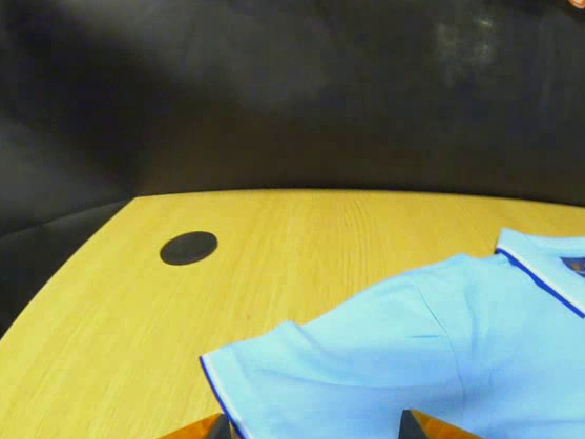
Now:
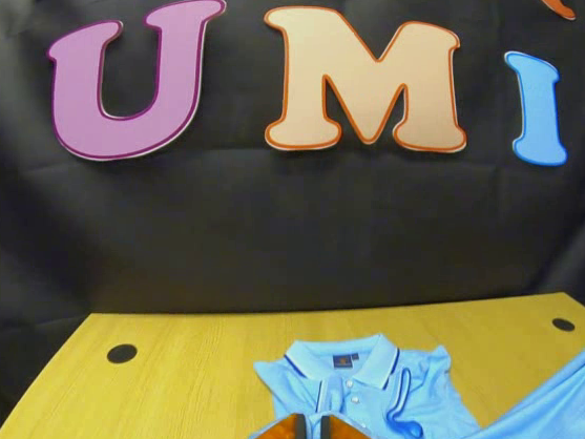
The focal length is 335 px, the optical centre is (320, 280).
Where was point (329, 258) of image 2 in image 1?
[531, 127]
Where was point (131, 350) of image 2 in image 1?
[204, 241]
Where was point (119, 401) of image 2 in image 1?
[188, 345]
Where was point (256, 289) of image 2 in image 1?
[427, 157]
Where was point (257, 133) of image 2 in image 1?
out of view
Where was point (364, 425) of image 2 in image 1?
out of view
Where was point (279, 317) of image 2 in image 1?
[456, 205]
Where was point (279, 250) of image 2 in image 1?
[472, 101]
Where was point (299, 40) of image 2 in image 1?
out of view
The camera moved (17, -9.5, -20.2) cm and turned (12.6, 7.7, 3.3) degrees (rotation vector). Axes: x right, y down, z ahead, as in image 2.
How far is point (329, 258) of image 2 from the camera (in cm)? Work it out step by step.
Match in image 1: (531, 127)
Lens distortion: too large to triangulate
Estimated depth ~ 55.1 cm
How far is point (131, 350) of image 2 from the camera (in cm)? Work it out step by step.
Match in image 1: (204, 241)
Lens distortion: too large to triangulate
Estimated depth ~ 47.4 cm
